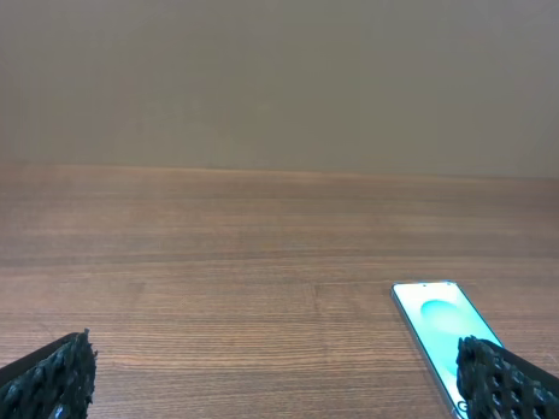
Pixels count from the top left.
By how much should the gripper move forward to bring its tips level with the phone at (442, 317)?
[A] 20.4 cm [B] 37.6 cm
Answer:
[A] 20.4 cm
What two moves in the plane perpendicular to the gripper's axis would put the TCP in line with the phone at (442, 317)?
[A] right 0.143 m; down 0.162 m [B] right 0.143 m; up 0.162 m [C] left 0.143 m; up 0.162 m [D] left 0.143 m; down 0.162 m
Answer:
[A] right 0.143 m; down 0.162 m
